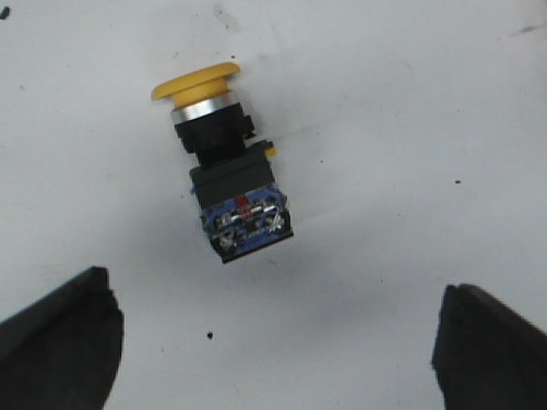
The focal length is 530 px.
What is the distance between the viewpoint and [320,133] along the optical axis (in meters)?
0.251

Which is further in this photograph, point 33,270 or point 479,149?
point 479,149

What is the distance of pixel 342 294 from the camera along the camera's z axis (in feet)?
0.850

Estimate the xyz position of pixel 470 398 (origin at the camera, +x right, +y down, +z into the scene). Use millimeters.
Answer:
(36, 35, 98)

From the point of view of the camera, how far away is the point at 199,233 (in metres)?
0.248

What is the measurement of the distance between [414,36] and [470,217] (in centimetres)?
9.3

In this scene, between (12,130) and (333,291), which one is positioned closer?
(12,130)

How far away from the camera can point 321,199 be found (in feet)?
0.834

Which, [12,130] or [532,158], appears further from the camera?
[532,158]

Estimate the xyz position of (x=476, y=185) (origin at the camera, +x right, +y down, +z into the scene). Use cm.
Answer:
(10.1, -0.9, 26.3)

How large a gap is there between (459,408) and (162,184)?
0.172 m

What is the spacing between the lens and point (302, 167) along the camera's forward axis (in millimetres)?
252

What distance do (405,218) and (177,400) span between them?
0.137 meters

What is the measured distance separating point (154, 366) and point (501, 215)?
0.183m

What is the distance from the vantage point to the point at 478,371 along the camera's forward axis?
9.6 centimetres

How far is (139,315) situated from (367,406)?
119 millimetres

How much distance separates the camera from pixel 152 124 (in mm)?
241

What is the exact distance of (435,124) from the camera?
0.846 feet

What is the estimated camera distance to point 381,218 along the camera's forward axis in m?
0.258

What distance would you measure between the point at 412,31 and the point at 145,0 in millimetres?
123

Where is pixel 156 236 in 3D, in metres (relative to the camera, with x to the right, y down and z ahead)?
(-0.053, 0.014, 0.245)
